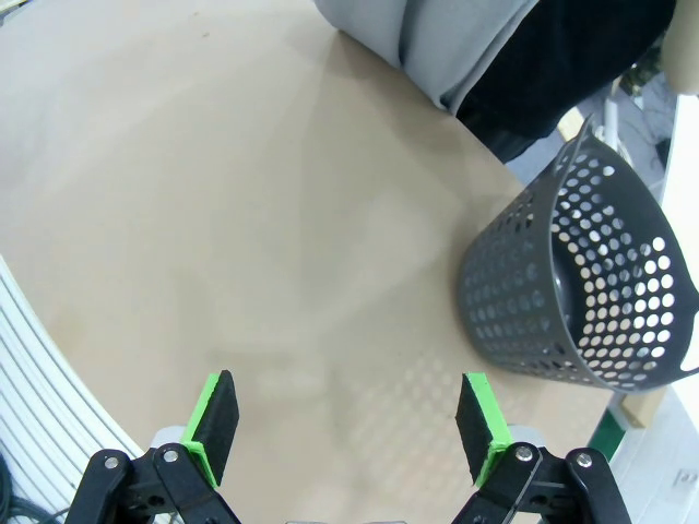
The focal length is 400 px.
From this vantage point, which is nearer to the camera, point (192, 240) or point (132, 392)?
point (132, 392)

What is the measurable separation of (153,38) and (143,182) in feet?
0.805

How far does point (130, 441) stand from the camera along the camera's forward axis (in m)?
0.345

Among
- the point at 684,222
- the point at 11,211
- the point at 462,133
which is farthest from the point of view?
the point at 684,222

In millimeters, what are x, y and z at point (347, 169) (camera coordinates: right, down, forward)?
(-2, -127, 476)

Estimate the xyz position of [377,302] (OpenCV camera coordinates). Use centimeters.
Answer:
(3.1, 3.4, 44.6)

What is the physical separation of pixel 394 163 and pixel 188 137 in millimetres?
262

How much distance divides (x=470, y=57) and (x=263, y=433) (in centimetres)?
45.6

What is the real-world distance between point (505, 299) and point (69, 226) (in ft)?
1.574

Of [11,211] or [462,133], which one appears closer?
[11,211]

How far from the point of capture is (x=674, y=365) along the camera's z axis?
304 millimetres

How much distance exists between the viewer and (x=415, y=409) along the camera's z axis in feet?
1.406

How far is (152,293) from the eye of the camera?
0.387m

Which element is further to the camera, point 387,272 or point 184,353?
point 387,272

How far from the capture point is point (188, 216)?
41.5cm

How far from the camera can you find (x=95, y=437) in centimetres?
33.6

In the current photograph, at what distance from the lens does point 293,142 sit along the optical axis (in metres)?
0.467

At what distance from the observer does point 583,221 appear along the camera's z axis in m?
0.434

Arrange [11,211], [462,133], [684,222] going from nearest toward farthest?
1. [11,211]
2. [462,133]
3. [684,222]

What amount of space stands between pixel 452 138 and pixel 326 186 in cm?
20.7

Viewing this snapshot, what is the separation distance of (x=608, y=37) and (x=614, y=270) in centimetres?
29.2

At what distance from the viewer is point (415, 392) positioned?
1.421 feet

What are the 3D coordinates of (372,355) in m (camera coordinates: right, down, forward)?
(0.026, 0.091, 0.431)
